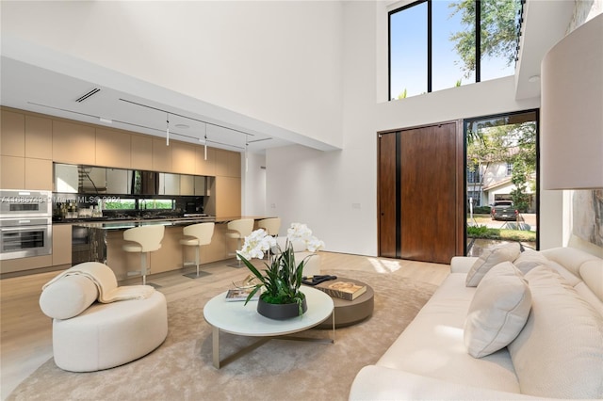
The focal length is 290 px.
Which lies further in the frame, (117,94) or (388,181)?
(388,181)

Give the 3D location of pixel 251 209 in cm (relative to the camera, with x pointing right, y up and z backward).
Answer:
(-152, -27, -870)

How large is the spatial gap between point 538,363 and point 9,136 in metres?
6.55

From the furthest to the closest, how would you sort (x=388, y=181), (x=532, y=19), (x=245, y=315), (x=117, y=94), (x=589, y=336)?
(x=388, y=181)
(x=117, y=94)
(x=532, y=19)
(x=245, y=315)
(x=589, y=336)

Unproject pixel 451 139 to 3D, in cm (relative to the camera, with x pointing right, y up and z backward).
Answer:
(273, 110, -525)

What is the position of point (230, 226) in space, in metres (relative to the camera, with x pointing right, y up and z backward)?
(-1.26, -0.46, -5.13)

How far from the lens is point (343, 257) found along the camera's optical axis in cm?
604

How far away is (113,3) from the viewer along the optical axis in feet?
8.62

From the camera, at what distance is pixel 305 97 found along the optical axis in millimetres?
5195

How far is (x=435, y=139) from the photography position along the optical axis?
213 inches

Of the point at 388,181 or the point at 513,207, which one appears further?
the point at 388,181

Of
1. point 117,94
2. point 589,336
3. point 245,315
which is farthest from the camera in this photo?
point 117,94

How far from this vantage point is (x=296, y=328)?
72.5 inches

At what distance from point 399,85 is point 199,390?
6.25 metres

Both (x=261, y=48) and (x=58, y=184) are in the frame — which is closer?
(x=261, y=48)

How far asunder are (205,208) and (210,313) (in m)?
6.31

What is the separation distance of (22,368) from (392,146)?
5.86m

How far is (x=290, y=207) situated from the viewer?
735 centimetres

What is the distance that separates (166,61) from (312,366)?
3195 millimetres

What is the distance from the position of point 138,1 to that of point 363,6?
4995 mm

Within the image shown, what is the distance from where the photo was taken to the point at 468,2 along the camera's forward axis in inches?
214

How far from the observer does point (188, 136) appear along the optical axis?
6461 millimetres

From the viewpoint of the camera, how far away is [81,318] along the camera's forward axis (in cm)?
197
